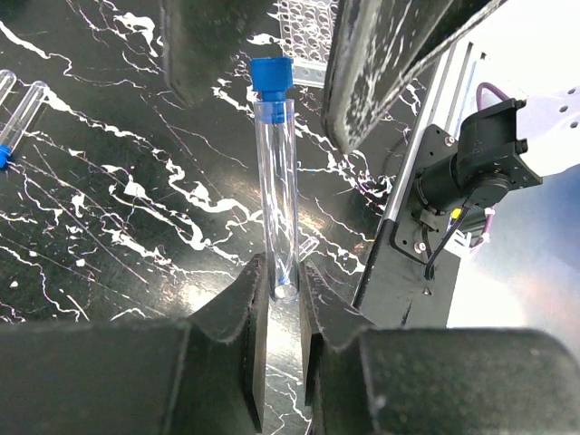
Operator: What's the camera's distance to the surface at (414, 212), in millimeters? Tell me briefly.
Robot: The camera sees the surface at (414, 212) at a depth of 443 millimeters.
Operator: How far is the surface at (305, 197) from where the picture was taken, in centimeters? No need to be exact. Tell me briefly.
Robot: The z-distance from the camera to the surface at (305, 197) is 40 centimeters.
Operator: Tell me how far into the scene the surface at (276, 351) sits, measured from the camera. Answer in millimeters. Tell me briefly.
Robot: The surface at (276, 351) has a depth from the camera of 348 millimeters.
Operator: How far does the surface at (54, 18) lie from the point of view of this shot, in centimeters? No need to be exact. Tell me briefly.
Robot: The estimated depth of the surface at (54, 18) from the camera is 35 centimeters.
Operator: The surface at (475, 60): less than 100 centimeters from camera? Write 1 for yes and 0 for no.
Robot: 1
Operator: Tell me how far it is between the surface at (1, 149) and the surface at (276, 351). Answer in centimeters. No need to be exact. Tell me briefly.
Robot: Measured in 3D, the distance from the surface at (1, 149) to the surface at (276, 351) is 30 centimeters.
